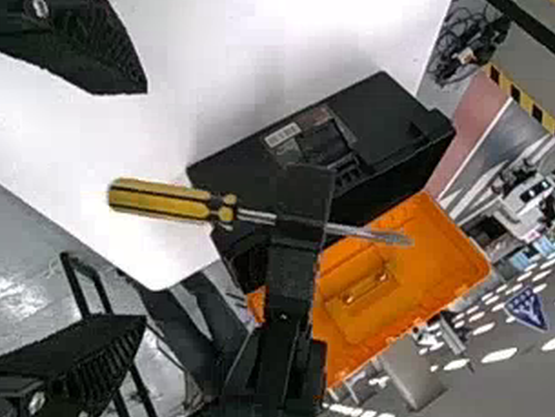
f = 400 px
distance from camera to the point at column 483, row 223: 28.8 feet
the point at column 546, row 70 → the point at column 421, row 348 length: 20.1 feet
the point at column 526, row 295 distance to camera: 15.2 feet
